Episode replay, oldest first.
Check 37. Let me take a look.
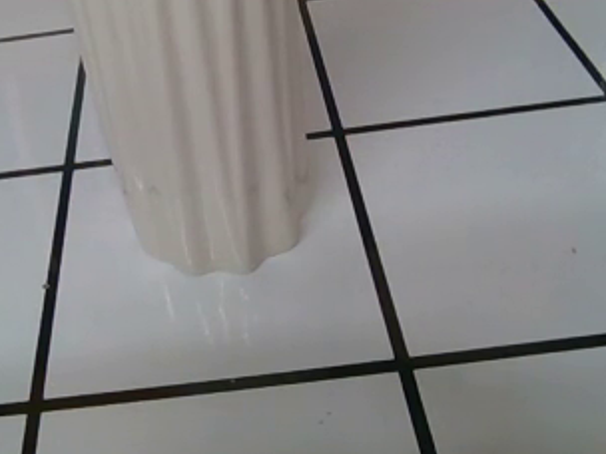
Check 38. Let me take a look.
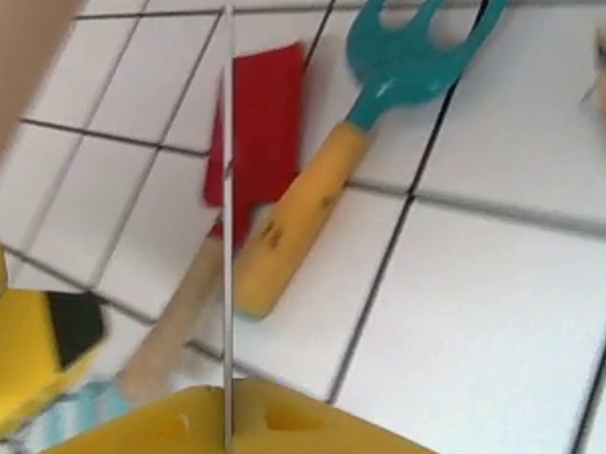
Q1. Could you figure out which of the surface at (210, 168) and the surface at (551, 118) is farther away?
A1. the surface at (210, 168)

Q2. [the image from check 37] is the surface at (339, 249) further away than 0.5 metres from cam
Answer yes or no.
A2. no

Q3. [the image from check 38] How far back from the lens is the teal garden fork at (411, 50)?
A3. 0.358 metres

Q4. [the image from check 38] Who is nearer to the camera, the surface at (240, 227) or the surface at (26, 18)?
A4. the surface at (240, 227)

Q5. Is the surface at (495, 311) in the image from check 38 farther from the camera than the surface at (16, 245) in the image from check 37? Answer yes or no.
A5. yes

